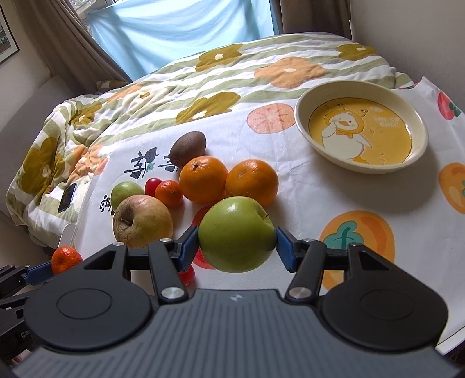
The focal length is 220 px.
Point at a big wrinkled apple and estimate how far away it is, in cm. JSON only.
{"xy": [142, 222], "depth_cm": 20.3}
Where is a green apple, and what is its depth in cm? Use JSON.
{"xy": [237, 234], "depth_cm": 11.6}
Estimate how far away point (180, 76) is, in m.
1.037
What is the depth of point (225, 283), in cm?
20.1
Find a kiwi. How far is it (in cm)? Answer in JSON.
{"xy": [188, 147], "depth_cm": 30.2}
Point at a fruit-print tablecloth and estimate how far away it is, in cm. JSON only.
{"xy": [334, 192], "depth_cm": 23.1}
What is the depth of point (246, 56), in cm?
96.7
